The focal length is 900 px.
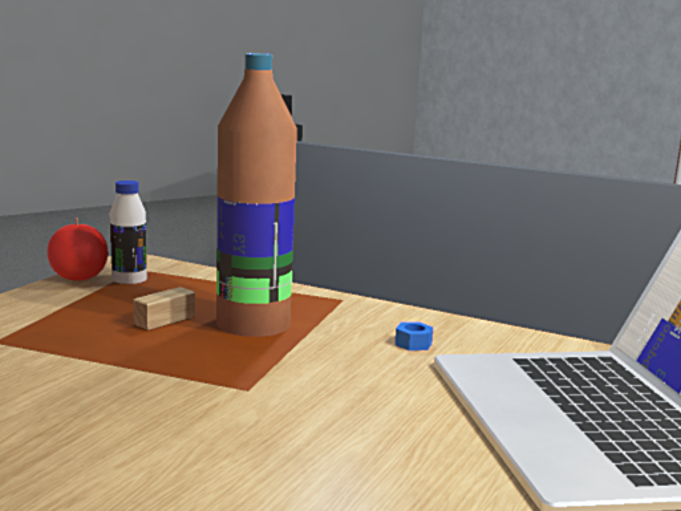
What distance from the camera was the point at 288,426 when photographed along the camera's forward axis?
2.660ft

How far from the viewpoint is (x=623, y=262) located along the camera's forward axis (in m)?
1.364

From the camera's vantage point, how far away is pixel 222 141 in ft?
3.224

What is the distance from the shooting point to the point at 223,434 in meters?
0.789

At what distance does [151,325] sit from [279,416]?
0.263 m

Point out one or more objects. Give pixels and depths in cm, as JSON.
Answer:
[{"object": "bottle", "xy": [255, 206], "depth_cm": 98.3}, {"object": "block", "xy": [163, 308], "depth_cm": 103.6}, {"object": "nut", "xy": [414, 336], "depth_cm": 100.3}]

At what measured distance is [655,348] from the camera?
3.078ft

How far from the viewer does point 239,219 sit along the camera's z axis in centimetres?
98.9

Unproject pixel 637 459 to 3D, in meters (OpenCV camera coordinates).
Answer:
(0.246, 0.170, 0.760)

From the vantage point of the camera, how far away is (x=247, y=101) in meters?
0.970

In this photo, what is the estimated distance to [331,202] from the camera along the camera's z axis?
5.100ft

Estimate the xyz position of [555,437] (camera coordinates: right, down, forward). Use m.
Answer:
(0.187, 0.159, 0.794)

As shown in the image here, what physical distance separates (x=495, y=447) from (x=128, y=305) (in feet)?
1.707

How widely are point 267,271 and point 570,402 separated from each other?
1.159 feet

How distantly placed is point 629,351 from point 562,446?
9.28 inches
